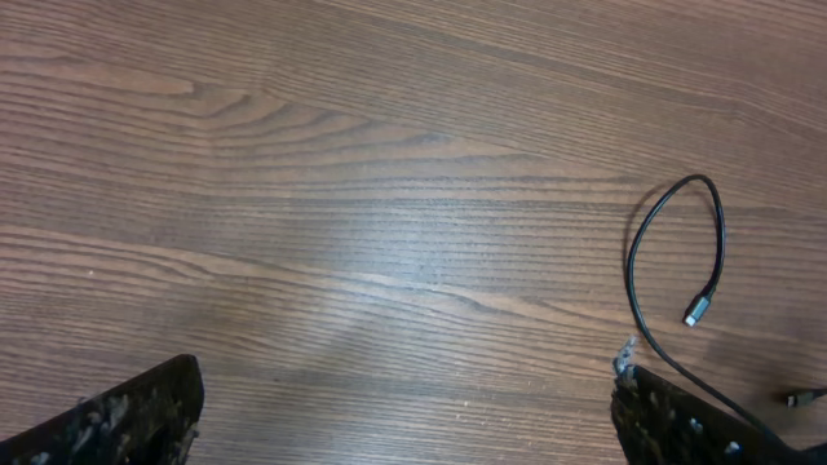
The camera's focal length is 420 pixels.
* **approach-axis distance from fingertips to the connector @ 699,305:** 8.9 in
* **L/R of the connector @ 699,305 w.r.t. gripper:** Right
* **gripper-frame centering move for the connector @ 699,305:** Right 9.7 in, down 5.6 in
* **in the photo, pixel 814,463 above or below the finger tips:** Below
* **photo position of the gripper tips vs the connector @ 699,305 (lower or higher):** Lower
